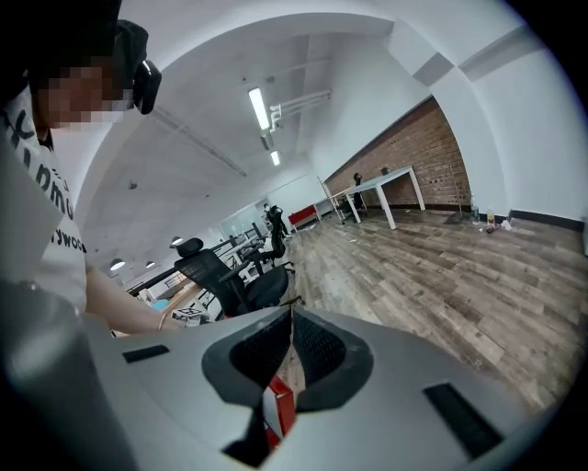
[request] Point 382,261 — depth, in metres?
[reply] Approximately 1.321 m
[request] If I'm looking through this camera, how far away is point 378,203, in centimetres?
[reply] Approximately 302.8 cm
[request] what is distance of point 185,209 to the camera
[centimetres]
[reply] Approximately 529.7 cm
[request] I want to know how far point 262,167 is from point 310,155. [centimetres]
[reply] Approximately 213.0 cm
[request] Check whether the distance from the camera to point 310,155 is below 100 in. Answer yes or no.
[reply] No
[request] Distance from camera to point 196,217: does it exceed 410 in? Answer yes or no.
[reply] No
